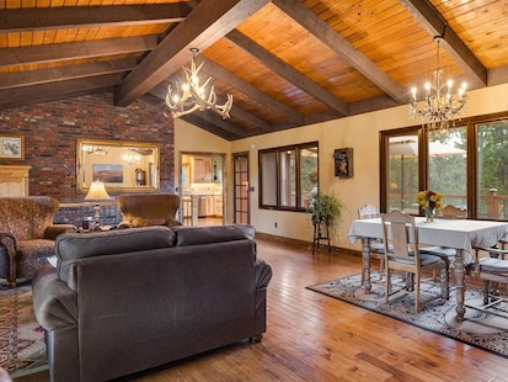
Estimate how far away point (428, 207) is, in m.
3.891
